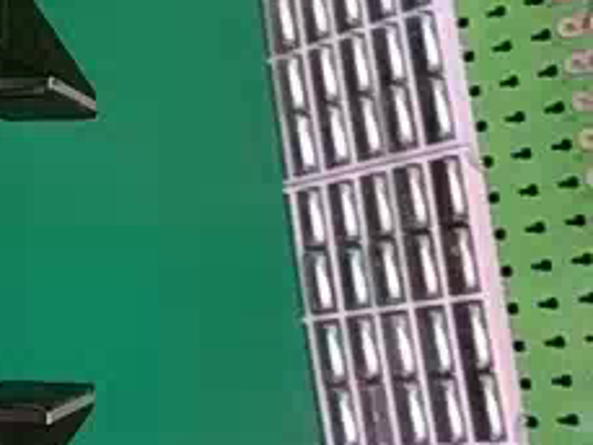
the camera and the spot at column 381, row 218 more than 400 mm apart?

Yep.

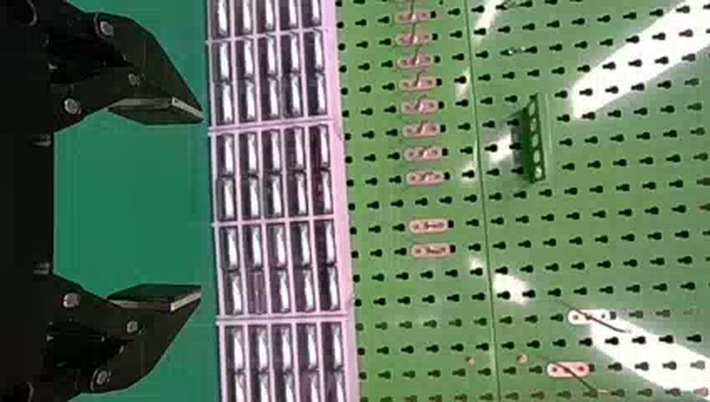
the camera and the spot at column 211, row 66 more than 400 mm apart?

Yep.

